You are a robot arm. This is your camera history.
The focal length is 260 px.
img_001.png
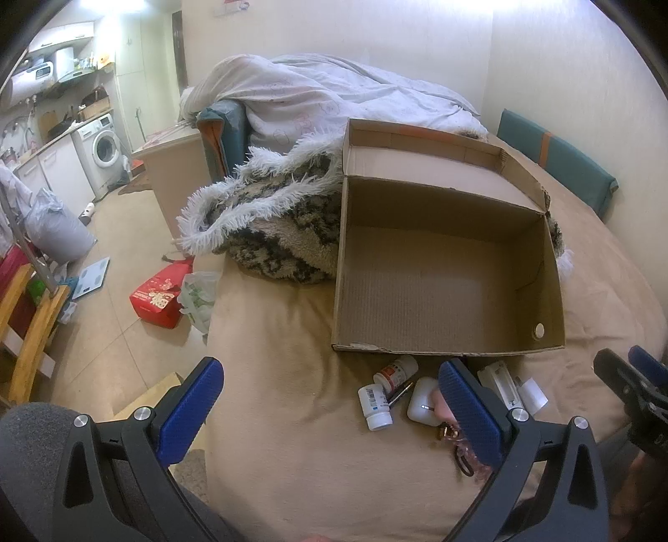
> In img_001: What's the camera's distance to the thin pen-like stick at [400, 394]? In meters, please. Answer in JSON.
{"answer_m": 0.257}
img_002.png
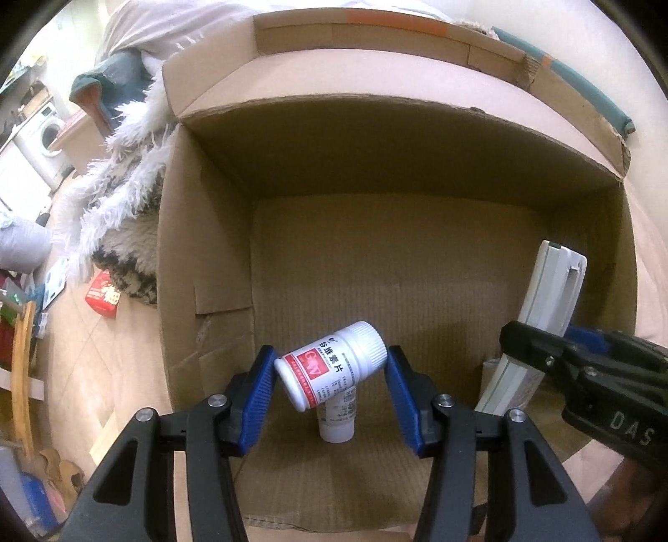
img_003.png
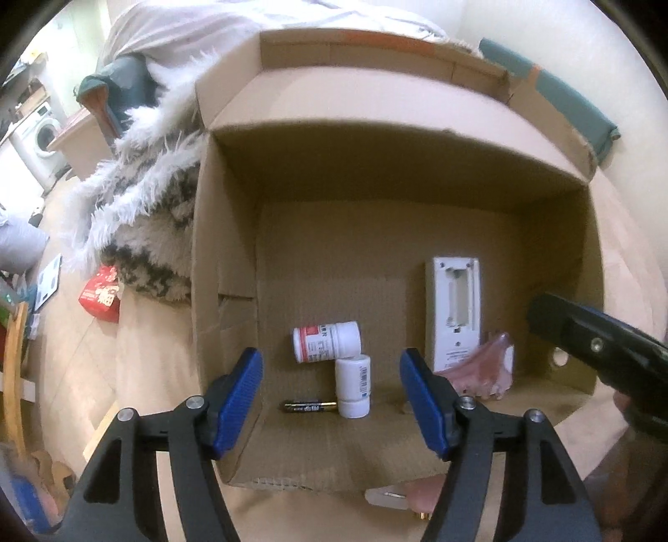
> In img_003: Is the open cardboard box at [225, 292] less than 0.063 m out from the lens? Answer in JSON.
{"answer": false}
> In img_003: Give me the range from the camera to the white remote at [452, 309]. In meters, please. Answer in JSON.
{"answer_m": 0.189}
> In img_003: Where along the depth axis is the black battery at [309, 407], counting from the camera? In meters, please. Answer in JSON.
{"answer_m": 0.186}
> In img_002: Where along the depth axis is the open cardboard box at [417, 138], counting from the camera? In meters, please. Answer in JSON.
{"answer_m": 0.101}
